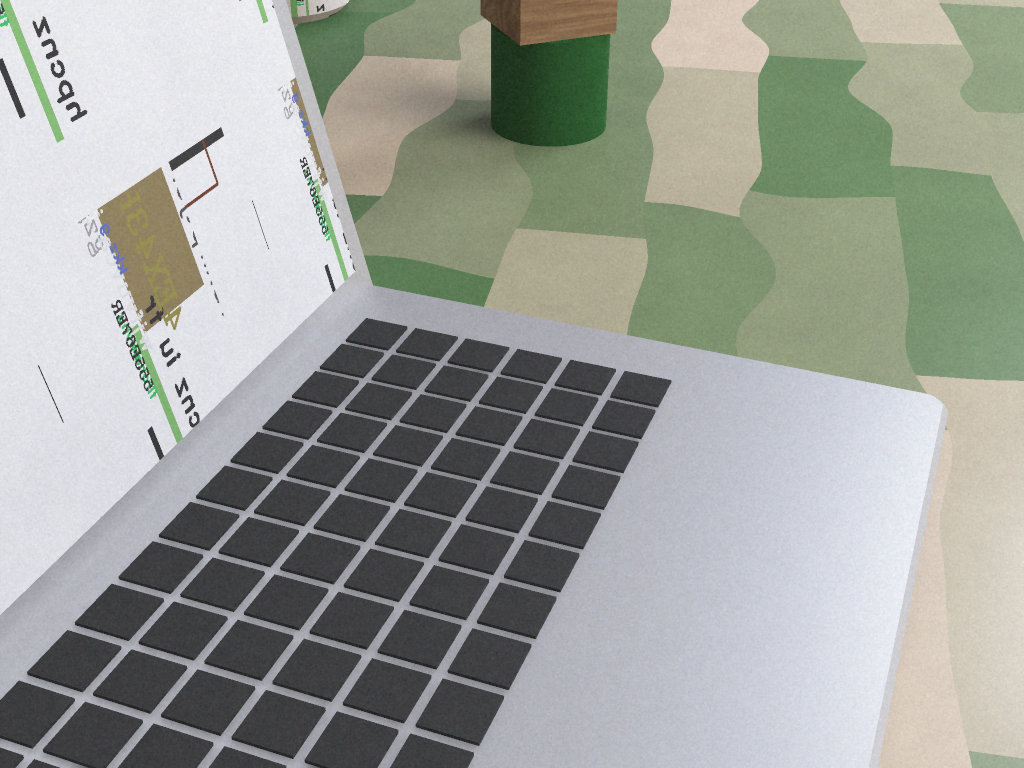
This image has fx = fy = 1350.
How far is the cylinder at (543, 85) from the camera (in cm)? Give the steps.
Real size ≈ 5.5 cm
Opposite edges: (491, 83), (607, 89)
Apparent size = sqrt((607 - 491)^2 + (89 - 83)^2) = 116 px
Depth = focal length * real size / apparent size = 1350 * 5.5 / 116 = 64.0 cm
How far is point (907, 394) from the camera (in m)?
0.440
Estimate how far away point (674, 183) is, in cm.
60.8
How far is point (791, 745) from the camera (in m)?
0.313
